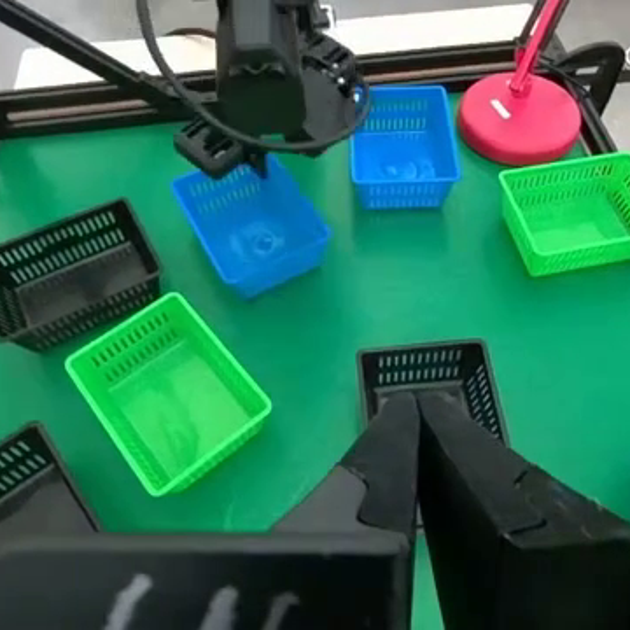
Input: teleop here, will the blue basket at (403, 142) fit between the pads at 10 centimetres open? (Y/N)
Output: N
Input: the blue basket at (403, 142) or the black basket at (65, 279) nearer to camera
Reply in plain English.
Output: In the comparison between the blue basket at (403, 142) and the black basket at (65, 279), the closer to the camera is the black basket.
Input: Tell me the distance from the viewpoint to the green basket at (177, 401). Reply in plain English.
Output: The estimated depth of the green basket at (177, 401) from the camera is 51.4 centimetres.
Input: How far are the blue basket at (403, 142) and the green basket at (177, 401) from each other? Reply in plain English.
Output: The blue basket at (403, 142) and the green basket at (177, 401) sit about 40.1 centimetres from each other.
